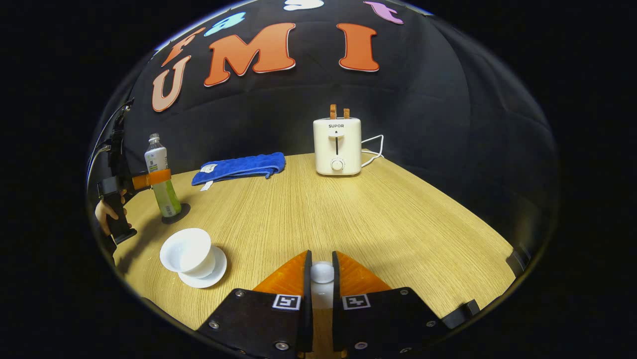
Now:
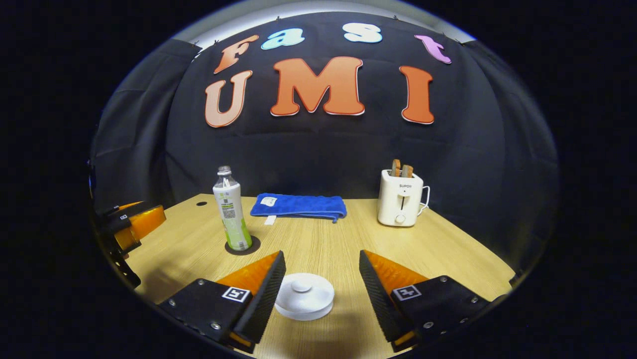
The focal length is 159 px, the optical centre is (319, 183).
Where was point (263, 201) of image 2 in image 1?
[202, 169]
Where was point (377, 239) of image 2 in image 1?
[310, 190]
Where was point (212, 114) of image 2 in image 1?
[157, 100]
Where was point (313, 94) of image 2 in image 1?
[243, 59]
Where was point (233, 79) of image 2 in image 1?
[174, 66]
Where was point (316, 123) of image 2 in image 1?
[247, 85]
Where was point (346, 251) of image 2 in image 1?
[268, 207]
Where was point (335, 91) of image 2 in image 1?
[264, 53]
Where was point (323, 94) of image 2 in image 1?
[252, 58]
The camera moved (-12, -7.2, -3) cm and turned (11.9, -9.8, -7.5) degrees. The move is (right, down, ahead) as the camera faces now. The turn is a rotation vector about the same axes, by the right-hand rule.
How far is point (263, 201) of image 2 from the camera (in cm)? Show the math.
In image 1: (202, 169)
Lens distortion: too large to triangulate
Depth: about 54.5 cm
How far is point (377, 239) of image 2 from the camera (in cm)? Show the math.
In image 1: (310, 190)
Lens distortion: too large to triangulate
Depth: about 37.3 cm
